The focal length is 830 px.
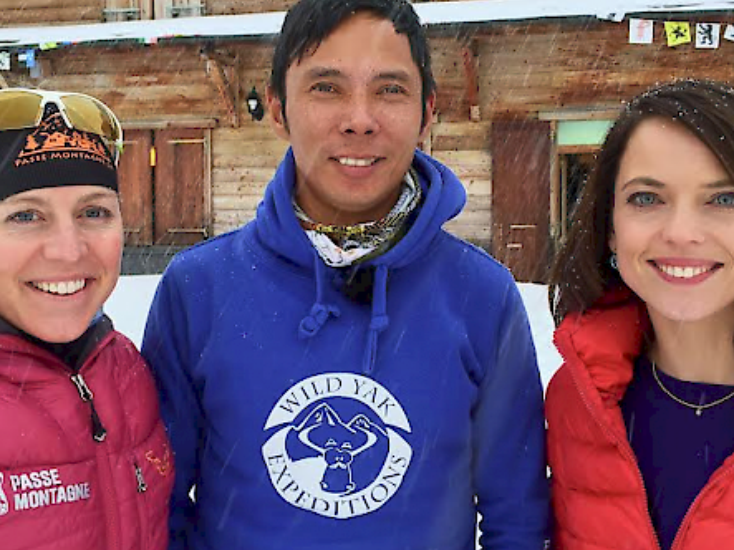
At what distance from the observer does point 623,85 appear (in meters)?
11.7

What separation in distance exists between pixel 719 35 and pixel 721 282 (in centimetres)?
1060

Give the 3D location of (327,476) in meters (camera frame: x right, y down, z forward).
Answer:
(-0.10, 0.49, 2.01)

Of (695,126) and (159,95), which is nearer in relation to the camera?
(695,126)

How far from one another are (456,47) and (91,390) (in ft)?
35.9

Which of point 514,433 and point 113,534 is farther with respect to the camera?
point 514,433

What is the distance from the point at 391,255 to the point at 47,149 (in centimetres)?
85

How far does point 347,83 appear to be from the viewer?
2.10 metres

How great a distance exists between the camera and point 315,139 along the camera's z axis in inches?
83.1

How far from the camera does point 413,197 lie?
2.20 metres

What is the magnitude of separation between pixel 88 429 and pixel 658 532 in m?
1.34

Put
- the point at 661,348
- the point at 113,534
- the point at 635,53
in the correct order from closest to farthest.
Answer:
the point at 113,534
the point at 661,348
the point at 635,53

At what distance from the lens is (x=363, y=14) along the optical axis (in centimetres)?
212

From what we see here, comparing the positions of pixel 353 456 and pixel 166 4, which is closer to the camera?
pixel 353 456

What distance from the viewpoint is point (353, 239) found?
2.16 m

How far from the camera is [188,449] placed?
7.37 feet

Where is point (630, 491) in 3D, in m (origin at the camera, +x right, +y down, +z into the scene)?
(0.61, 0.50, 1.92)

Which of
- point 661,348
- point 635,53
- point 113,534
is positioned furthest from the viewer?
point 635,53

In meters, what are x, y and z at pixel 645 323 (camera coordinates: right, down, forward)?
(0.76, 0.13, 2.27)

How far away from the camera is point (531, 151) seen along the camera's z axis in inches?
474

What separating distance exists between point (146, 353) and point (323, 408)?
60 cm

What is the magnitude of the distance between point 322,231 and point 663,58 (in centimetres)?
1070

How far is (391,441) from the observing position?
2.03 meters
